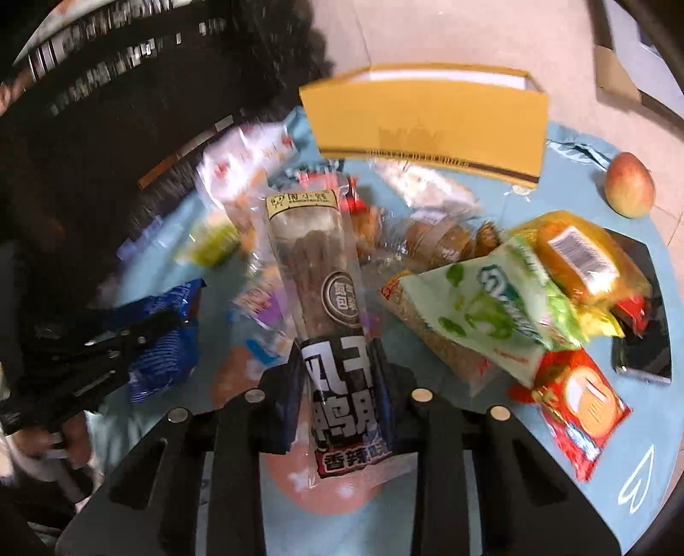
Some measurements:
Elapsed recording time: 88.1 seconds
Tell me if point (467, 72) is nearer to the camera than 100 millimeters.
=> No
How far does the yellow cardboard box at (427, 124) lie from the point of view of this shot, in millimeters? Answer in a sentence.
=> The yellow cardboard box at (427, 124) lies at roughly 256 millimeters from the camera.
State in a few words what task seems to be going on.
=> Picking up packaged snacks
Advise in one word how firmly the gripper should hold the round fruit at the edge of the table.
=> Gently
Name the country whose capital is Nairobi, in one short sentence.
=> Nairobi is the capital of Kenya.
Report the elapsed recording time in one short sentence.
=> The elapsed recording time is 88.1 seconds.
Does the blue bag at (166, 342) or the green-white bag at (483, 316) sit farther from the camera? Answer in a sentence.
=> Between the blue bag at (166, 342) and the green-white bag at (483, 316), the more distant from the lens is the blue bag.
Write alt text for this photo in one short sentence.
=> A black gripper holds a clear snack packet above a blue table scattered with other packets, a yellow box and a fruit.
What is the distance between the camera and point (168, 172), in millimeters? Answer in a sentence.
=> Point (168, 172) appears at a camera distance of 357 millimeters.
